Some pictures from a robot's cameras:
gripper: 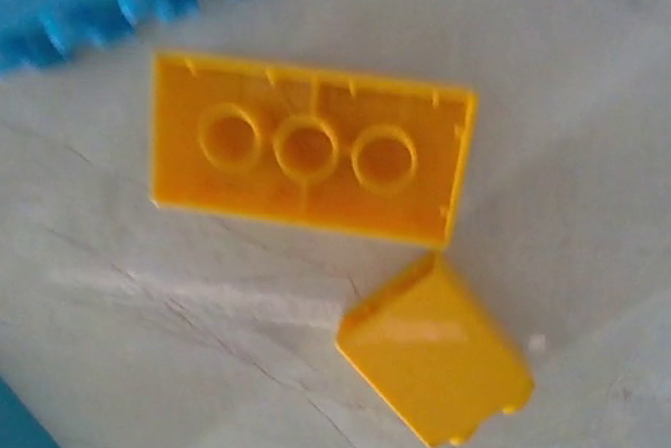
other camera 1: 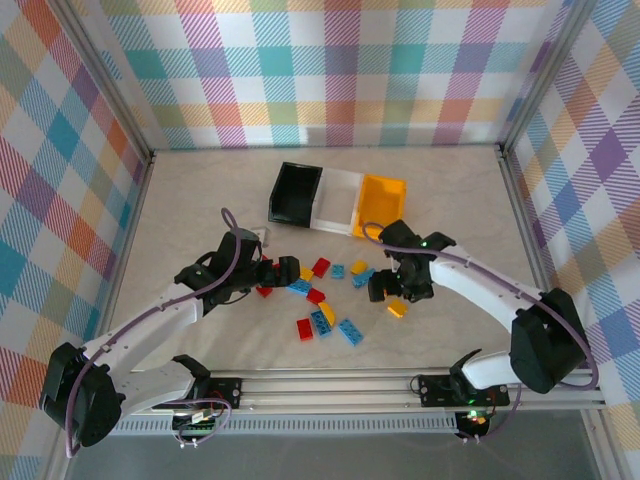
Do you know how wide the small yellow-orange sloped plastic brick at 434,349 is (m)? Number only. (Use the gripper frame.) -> 0.033
